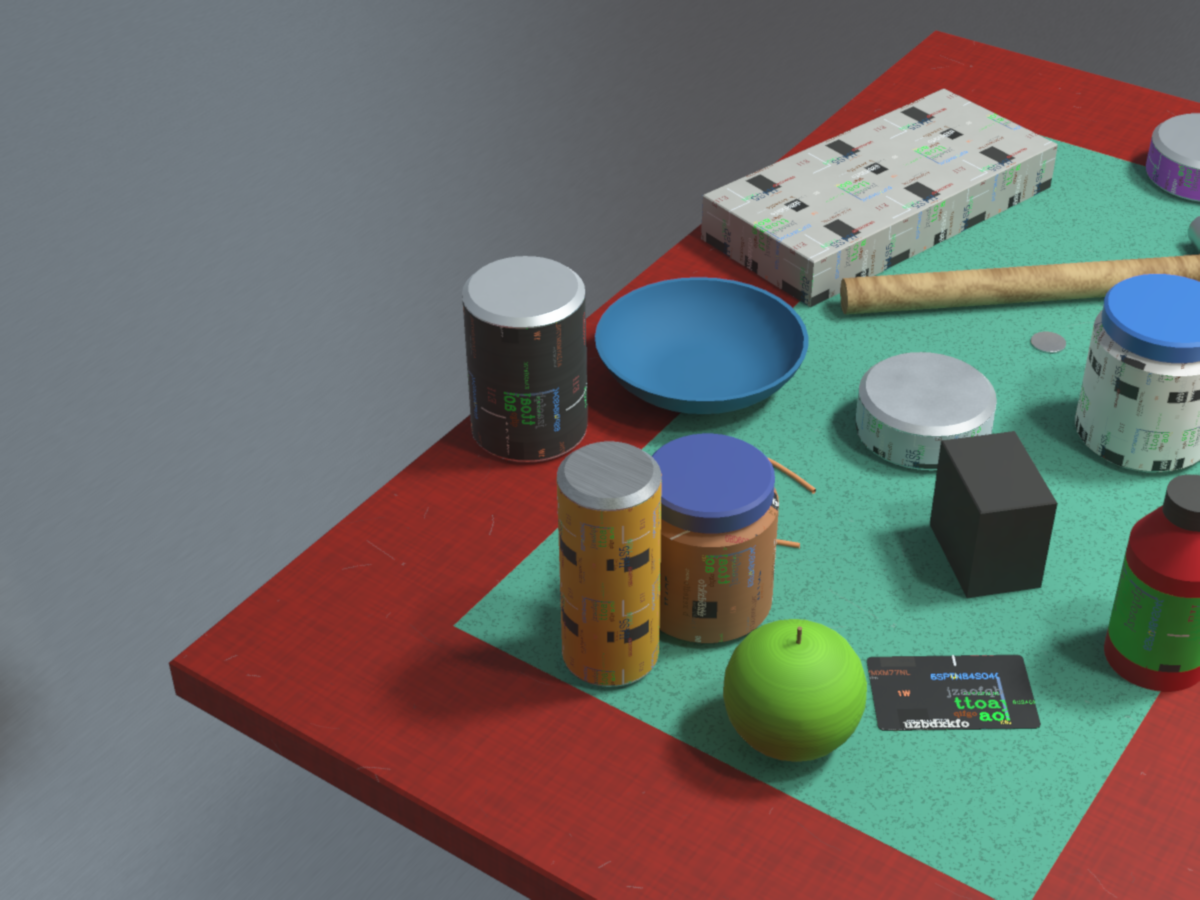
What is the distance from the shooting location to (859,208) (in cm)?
128.9

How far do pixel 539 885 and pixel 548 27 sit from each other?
2470mm

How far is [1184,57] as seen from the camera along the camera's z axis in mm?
3062

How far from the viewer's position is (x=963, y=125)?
138.1 centimetres

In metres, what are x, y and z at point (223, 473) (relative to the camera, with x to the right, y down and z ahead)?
(-0.463, 0.029, 2.229)

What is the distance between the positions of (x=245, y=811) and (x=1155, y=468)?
1051mm

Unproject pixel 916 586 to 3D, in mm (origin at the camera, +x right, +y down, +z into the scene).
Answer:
(182, 78, 1041)

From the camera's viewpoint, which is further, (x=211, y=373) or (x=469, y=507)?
(x=211, y=373)

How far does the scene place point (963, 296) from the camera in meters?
1.243

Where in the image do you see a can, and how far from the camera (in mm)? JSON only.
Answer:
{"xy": [609, 562], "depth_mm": 919}

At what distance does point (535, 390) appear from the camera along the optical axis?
1092 mm

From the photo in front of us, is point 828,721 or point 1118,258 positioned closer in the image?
point 828,721

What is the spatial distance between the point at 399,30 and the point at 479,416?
2.185 metres

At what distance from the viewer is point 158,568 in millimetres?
2096

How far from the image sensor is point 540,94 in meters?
2.982

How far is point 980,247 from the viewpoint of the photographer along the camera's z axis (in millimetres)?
1319

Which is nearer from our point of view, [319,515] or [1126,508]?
[1126,508]

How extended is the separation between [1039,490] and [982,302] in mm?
274
